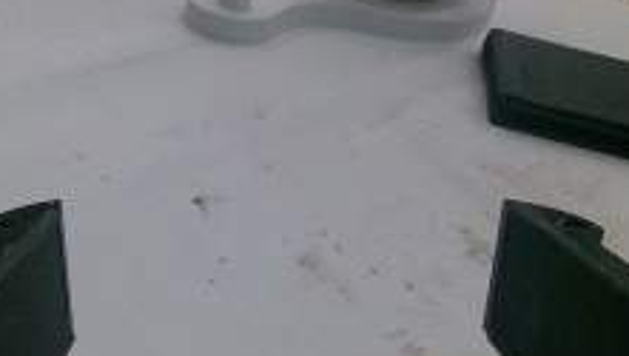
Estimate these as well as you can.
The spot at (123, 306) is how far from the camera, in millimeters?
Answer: 199 mm
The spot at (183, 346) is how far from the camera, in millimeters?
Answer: 192 mm
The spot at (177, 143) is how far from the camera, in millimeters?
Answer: 279 mm
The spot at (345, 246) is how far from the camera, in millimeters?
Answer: 250 mm
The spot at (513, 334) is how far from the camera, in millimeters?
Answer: 108 mm
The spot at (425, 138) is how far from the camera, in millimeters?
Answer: 331 mm
